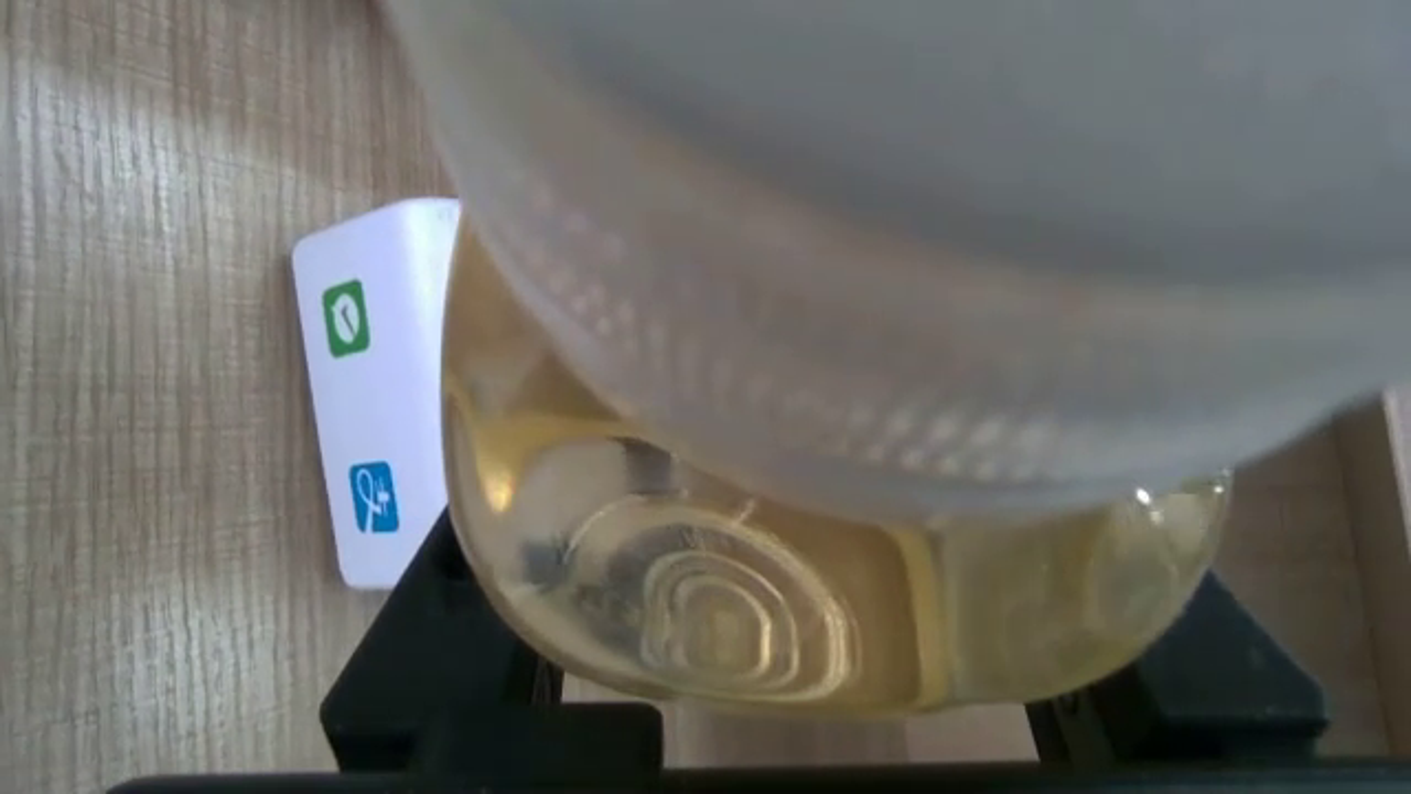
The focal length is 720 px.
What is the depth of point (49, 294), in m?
0.15
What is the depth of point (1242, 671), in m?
0.07
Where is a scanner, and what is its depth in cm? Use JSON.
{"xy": [375, 398], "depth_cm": 17.5}
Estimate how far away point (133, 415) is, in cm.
16.1
